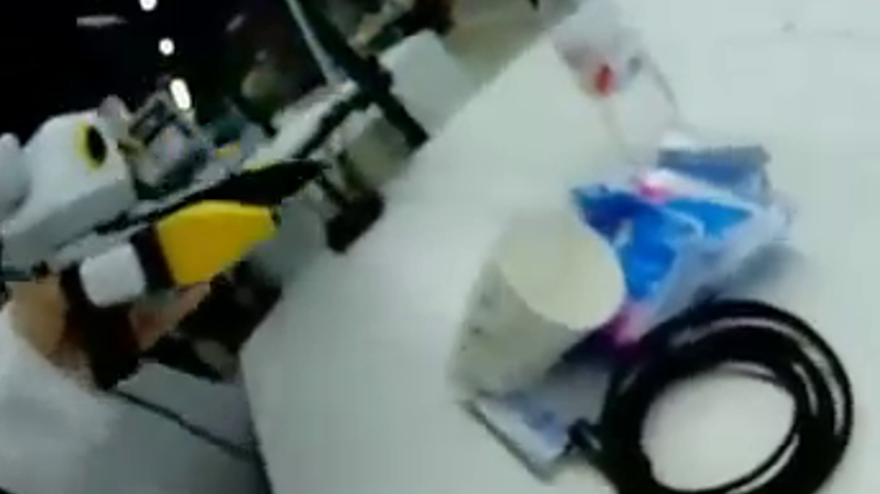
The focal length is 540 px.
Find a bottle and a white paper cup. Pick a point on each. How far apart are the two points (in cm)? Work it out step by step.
Bottle: at (597, 42), depth ≈ 33.0 cm
White paper cup: at (551, 277), depth ≈ 23.8 cm
Offset across the image ≈ 16.9 cm
Depth offset = 33.0 − 23.8 = 9.2 cm
Straight-line distance = √(offset across the image² + depth offset²) = √(16.9² + 9.2²) = 19.2 cm
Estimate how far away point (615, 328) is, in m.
0.250
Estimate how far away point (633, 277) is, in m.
0.267
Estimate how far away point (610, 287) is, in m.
0.249
